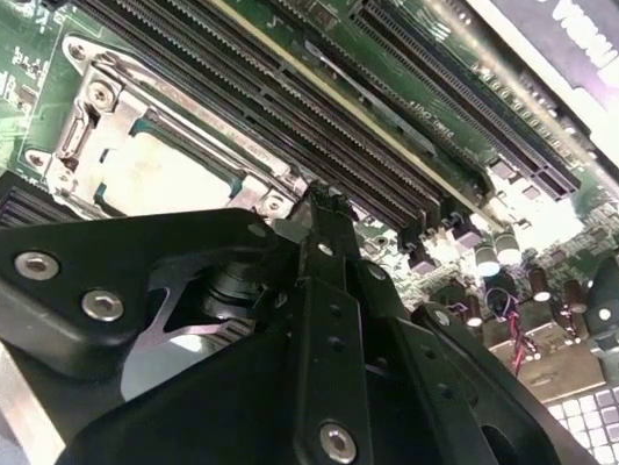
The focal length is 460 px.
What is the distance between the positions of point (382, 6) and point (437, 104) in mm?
38

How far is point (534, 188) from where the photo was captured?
0.516 ft

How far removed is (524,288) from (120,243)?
0.16 metres

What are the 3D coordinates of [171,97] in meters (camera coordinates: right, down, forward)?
(-0.045, -0.044, 0.148)

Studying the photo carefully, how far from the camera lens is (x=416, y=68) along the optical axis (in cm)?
12.5

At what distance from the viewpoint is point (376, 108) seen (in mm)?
143

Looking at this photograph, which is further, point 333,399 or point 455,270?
point 455,270

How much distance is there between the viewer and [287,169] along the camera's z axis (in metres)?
0.16

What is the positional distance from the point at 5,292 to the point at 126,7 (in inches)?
3.89

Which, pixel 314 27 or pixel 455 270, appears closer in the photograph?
pixel 314 27

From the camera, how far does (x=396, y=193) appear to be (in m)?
0.16

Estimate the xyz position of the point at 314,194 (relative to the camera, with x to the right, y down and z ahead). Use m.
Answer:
(0.001, -0.012, 0.154)

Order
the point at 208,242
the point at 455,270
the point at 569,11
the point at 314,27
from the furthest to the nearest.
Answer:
the point at 455,270, the point at 314,27, the point at 208,242, the point at 569,11

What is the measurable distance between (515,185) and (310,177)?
0.225 feet

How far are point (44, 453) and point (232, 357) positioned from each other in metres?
0.03

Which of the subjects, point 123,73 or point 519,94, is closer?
point 519,94

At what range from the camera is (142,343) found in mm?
88

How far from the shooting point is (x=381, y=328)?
101mm

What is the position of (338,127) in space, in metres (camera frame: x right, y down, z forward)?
(0.009, -0.034, 0.151)

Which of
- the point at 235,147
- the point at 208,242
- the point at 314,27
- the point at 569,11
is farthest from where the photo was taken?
the point at 235,147

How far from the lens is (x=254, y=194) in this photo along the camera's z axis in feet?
0.55

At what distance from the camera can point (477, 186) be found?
0.481ft

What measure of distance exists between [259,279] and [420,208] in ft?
0.25
